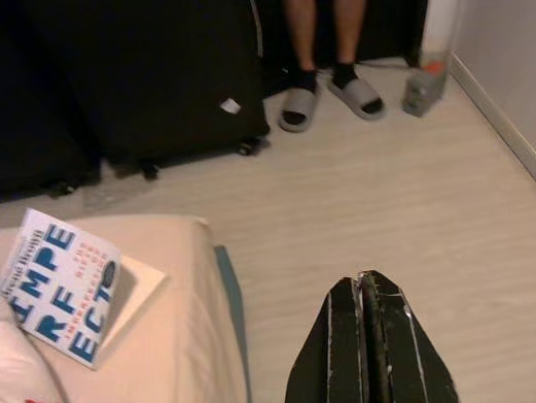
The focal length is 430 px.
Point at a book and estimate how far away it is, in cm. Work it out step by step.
Pixel: (60, 272)
Edges: (39, 338), (84, 231)
Size in pixels = sqrt((84 - 39)^2 + (338 - 231)^2) = 116 px
Physical size: about 13.9 cm
Depth = focal length * physical size / size in pixels = 430 * 13.9 / 116 = 51.5 cm
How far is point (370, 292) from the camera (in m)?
0.09
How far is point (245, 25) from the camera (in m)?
1.01
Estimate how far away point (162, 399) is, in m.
0.47
